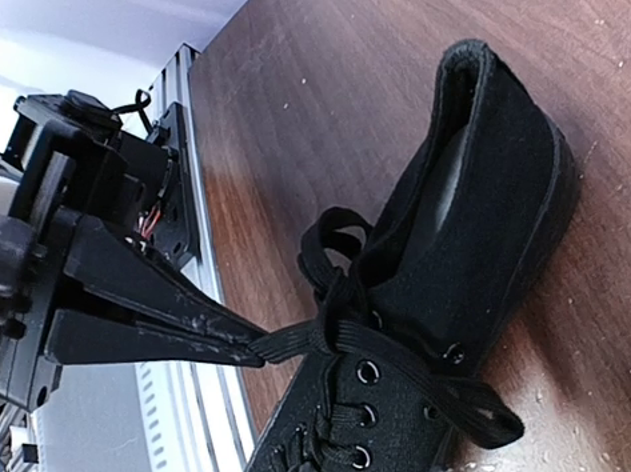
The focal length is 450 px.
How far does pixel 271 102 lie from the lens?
0.337 meters

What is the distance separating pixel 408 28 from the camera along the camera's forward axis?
259 millimetres

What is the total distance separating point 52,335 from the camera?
129mm

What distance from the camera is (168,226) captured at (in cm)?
37.2

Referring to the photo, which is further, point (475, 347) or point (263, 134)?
point (263, 134)

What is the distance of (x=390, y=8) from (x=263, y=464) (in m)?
0.282

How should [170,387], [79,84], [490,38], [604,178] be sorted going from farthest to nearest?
[79,84]
[170,387]
[490,38]
[604,178]

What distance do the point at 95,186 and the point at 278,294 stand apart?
0.140m

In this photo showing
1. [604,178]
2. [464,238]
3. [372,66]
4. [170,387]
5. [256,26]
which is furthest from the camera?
[256,26]

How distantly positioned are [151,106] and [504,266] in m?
0.502

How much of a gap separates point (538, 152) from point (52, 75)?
0.609 meters

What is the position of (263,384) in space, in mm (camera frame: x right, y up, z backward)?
(-32, -88, -258)

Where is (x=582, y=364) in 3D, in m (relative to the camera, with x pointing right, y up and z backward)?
(0.099, -0.048, -0.144)

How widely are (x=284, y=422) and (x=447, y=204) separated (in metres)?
0.123

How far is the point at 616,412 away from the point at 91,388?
47.4 cm

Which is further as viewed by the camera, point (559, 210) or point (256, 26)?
point (256, 26)

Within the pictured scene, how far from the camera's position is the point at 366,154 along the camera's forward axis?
252mm

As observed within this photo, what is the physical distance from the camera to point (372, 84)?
26.5cm

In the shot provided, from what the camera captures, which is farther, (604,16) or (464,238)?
(604,16)

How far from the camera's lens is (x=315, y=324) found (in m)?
0.144

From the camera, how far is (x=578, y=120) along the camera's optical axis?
0.557 feet

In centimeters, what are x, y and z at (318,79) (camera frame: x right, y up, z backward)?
(0.1, 11.0, -30.5)

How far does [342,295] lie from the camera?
14.6 cm
